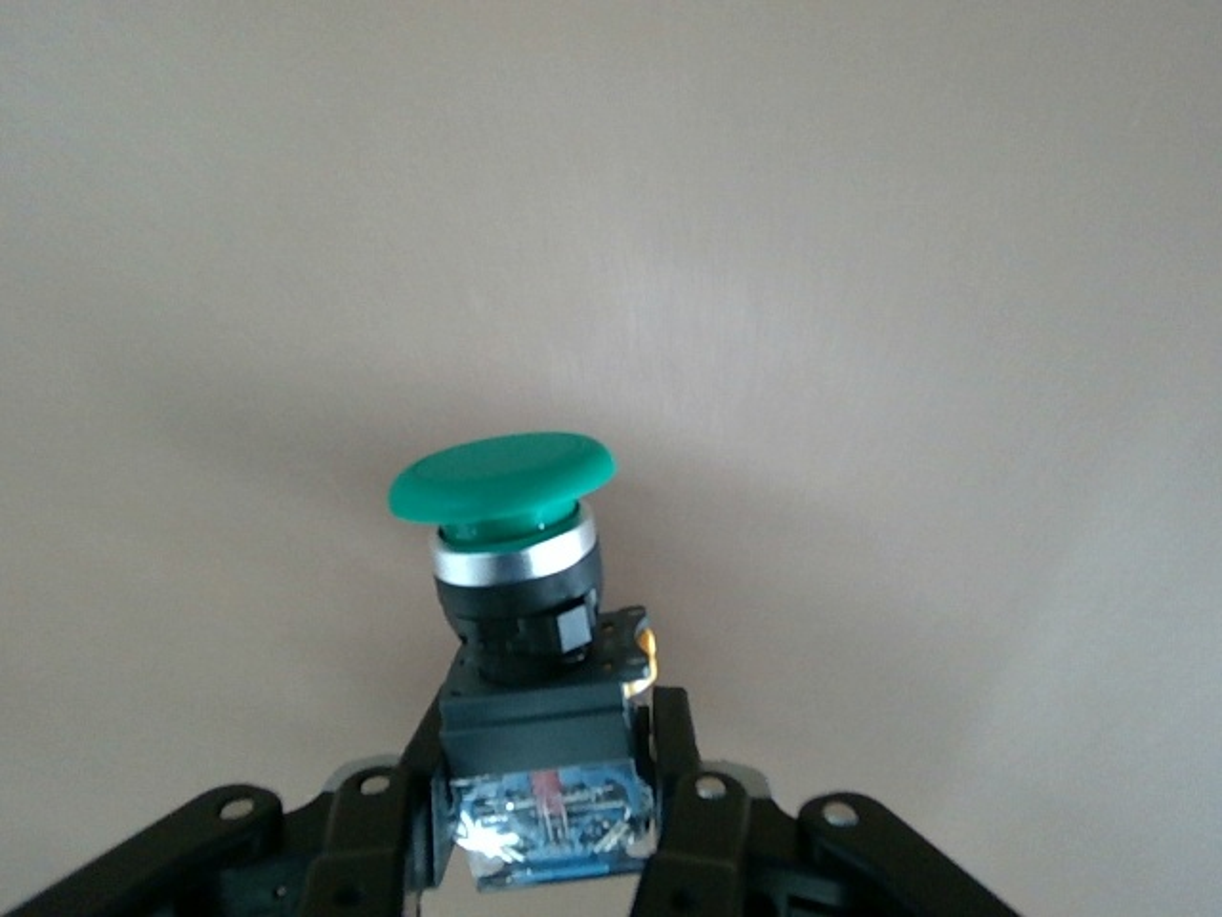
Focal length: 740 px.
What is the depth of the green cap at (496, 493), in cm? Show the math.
Real span ≈ 3.9 cm
Edge pixels: (392, 509), (609, 476)
Span in pixels = sqrt((609 - 392)^2 + (509 - 476)^2) = 219 px
Distance = focal length * real span / span in pixels = 740 * 3.9 / 219 = 13.2 cm
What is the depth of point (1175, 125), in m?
0.238
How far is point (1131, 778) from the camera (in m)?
0.259
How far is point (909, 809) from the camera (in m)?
0.260
